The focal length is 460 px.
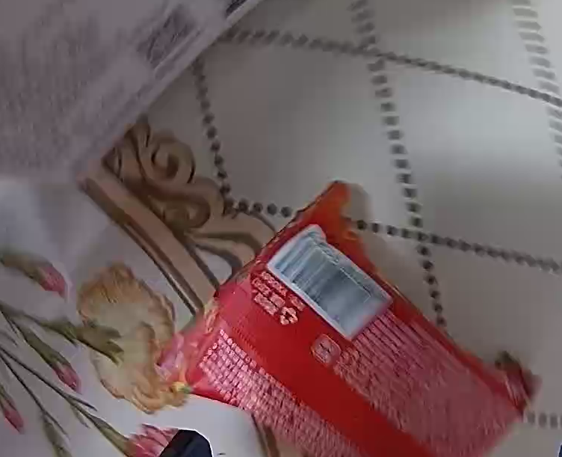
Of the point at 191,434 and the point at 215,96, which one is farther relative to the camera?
the point at 215,96

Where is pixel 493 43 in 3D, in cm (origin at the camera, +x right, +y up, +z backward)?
(6.6, 6.5, -13.4)

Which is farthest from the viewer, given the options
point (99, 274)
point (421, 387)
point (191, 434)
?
point (99, 274)

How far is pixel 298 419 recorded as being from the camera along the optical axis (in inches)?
5.27

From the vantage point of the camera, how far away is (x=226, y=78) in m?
0.147

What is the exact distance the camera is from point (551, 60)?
0.429ft

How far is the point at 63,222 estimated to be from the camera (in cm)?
16.0

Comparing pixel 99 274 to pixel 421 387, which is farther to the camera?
pixel 99 274

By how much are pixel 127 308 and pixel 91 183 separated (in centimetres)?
4.6

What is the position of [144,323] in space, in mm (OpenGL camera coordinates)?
(-50, -32, -157)

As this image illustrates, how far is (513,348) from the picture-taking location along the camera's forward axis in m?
0.139

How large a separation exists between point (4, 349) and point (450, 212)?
0.608 feet

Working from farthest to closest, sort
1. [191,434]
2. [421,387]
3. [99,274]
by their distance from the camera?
[99,274], [421,387], [191,434]

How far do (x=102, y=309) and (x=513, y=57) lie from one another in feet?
0.549

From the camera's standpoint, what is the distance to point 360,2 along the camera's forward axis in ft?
0.458

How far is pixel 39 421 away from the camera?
6.68 inches

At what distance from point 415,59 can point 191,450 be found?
0.132 meters

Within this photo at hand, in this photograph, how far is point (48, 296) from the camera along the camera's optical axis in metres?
0.163

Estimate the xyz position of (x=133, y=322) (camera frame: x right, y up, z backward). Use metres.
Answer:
(-0.054, -0.031, -0.158)

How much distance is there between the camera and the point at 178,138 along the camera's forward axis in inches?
5.93

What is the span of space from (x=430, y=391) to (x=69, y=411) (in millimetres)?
143

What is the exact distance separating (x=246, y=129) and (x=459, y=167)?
0.227 feet
